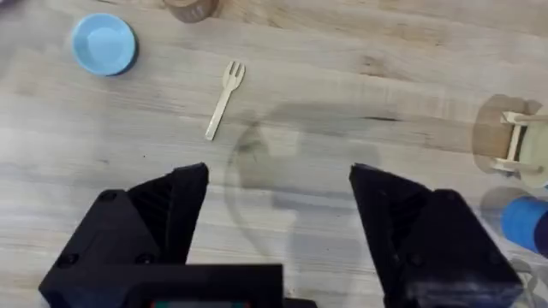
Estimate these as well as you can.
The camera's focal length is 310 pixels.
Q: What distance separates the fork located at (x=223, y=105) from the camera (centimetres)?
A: About 42.7 cm.
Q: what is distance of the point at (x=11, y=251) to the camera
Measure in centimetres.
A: About 43.0 cm.
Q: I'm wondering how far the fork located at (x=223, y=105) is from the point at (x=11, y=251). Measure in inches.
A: About 14.0 in.
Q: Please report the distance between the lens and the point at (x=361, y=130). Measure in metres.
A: About 0.445 m.
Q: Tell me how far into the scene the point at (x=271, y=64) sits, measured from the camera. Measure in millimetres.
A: About 430 mm.
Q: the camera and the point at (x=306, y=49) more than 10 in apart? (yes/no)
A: Yes.
